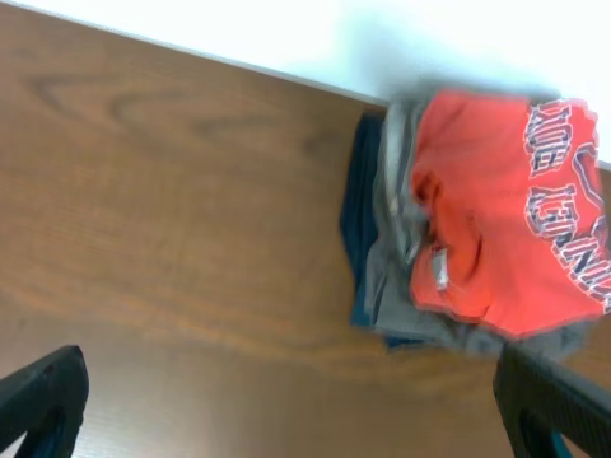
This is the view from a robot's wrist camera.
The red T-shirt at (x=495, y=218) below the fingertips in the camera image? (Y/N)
N.
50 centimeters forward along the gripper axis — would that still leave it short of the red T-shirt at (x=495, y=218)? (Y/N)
N
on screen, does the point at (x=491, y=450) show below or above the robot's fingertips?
The point at (x=491, y=450) appears below the robot's fingertips in the image.
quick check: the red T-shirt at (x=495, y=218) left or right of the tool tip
I'd say right.
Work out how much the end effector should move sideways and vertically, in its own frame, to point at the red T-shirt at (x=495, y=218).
Move the gripper 19.0 centimeters to the right and 7.9 centimeters down.
